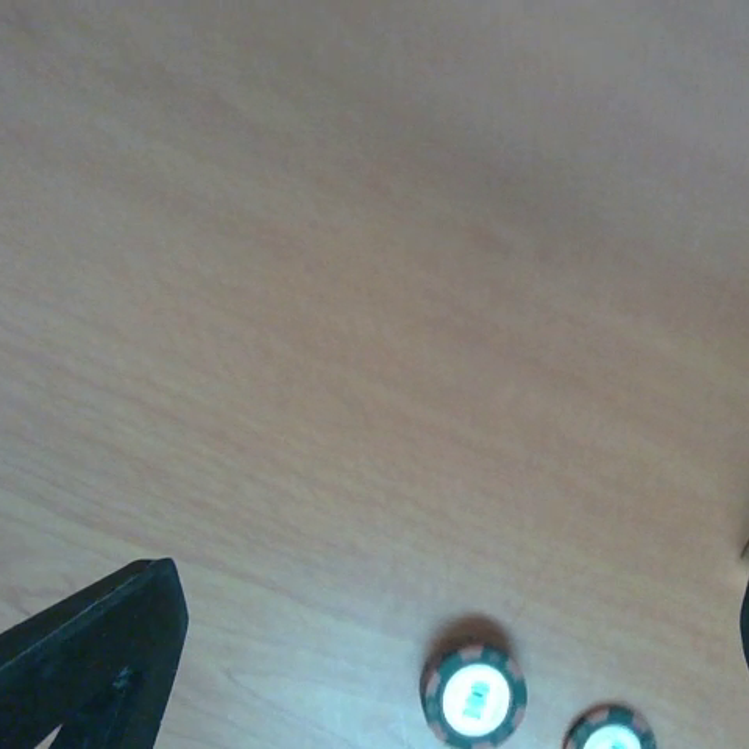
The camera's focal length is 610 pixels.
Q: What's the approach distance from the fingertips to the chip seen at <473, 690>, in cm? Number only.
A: 8.8
